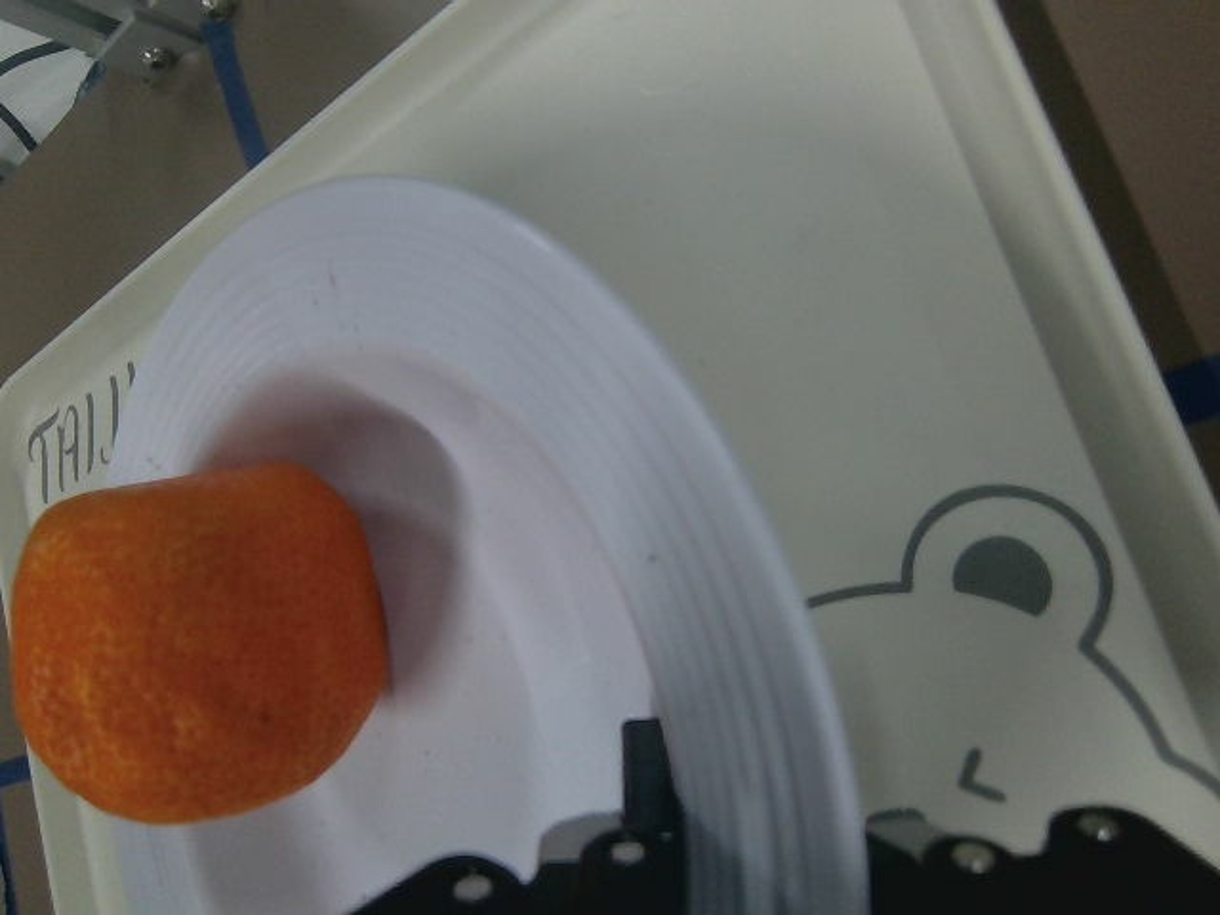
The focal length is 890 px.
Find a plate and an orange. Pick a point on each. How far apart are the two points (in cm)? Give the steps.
Plate: pixel (582, 572), depth ≈ 17.0 cm
Orange: pixel (201, 662), depth ≈ 15.3 cm
Difference across the image ≈ 6.7 cm
Depth difference = 17.0 - 15.3 = 1.7 cm
Distance = √(difference across the image² + depth difference²) = √(6.7² + 1.7²) = 6.9 cm
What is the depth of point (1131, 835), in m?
0.101
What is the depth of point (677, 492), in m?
0.124
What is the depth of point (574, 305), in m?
0.127
